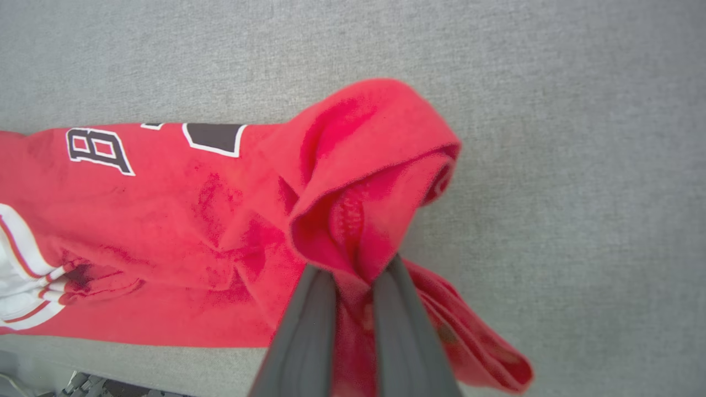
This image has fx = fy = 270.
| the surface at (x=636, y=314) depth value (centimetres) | 12.5 |
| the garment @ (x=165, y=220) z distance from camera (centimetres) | 16.8 |
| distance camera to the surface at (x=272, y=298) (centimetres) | 14.7 |
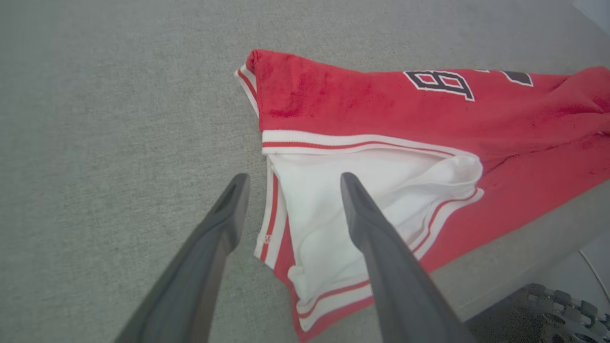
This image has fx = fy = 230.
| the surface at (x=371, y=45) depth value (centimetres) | 24.0 |
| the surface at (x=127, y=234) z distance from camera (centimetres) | 14.6 |
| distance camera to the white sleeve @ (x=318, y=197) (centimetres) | 15.8 |
